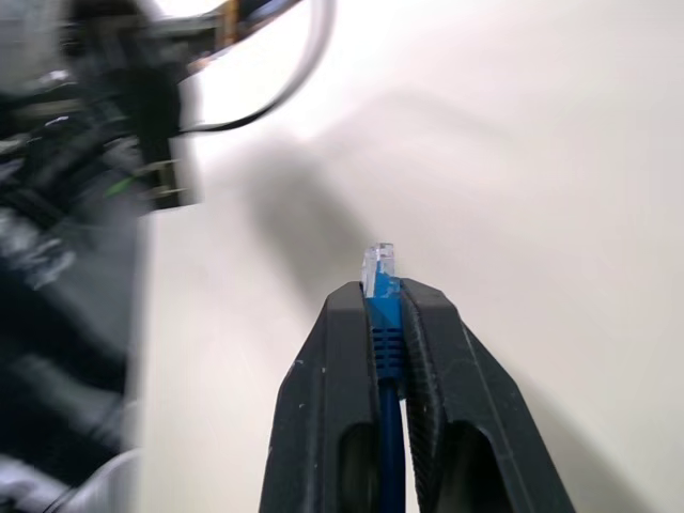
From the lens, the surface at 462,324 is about 0.07 meters away.
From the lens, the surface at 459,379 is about 0.06 meters away.
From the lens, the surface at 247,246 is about 0.27 meters away.
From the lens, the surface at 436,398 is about 0.06 meters away.
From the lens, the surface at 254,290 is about 0.24 meters away.
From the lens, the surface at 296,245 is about 0.25 meters away.
